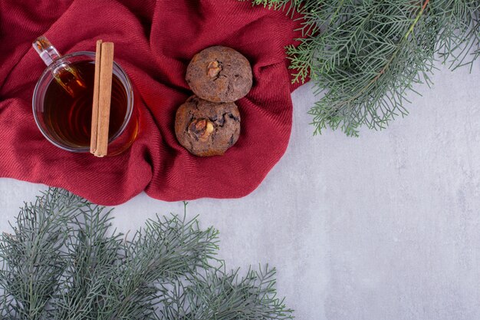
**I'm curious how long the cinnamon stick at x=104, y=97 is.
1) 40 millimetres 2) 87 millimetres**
2

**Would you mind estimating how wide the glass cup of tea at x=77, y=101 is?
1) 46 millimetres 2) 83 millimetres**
2

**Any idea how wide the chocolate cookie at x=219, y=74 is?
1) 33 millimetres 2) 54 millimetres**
2

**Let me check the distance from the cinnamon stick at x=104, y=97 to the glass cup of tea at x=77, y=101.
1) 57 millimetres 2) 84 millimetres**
1

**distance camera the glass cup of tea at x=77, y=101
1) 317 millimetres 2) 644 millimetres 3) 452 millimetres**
2

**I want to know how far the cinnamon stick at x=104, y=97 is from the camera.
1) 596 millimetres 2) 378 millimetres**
1

